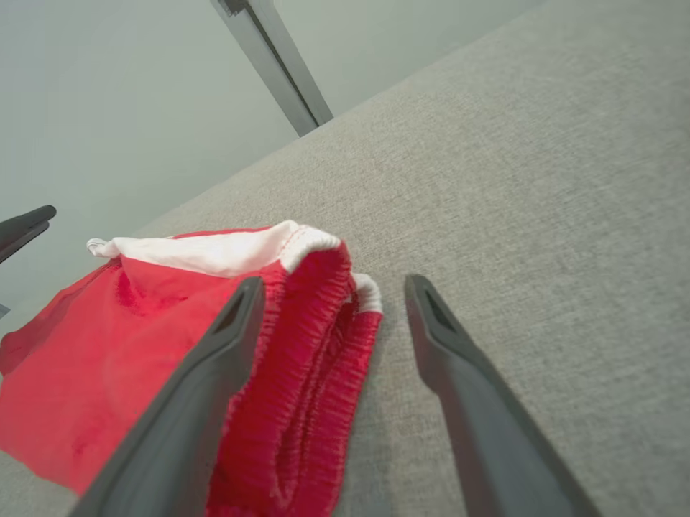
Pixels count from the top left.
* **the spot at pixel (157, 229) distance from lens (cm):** 36.7
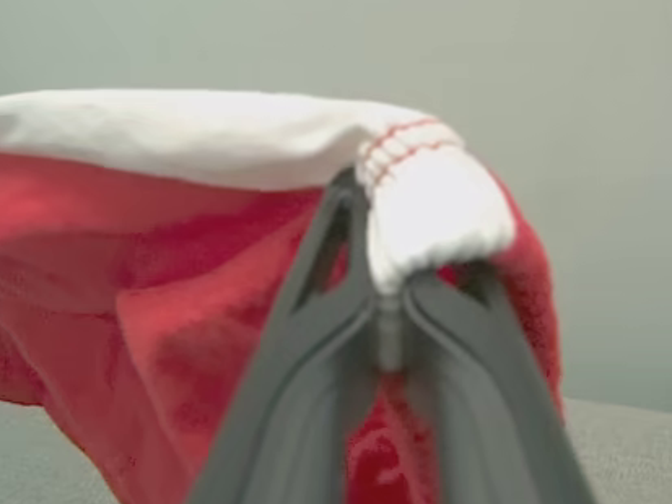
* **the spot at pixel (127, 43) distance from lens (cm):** 94.4
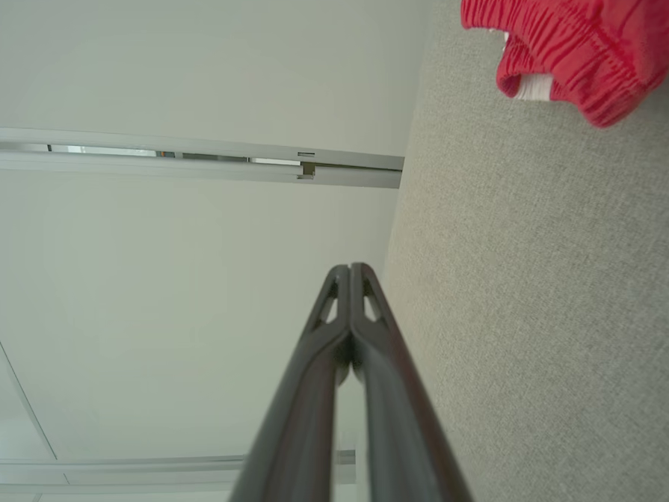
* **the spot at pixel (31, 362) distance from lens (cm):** 95.2
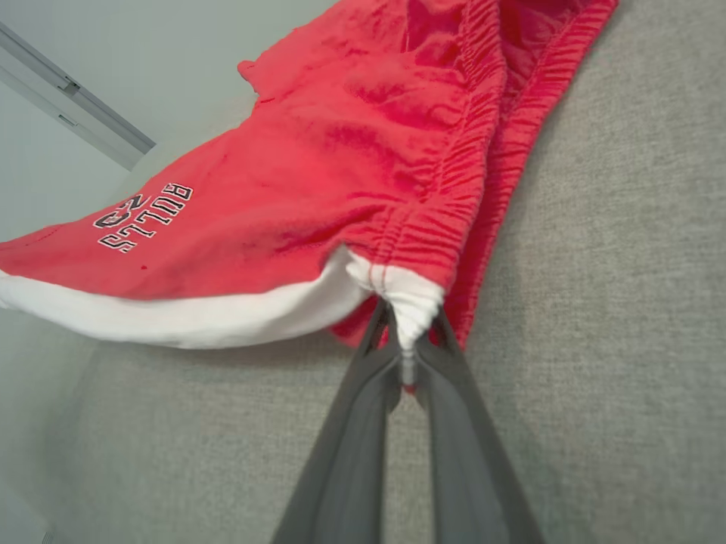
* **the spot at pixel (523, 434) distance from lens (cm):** 9.8
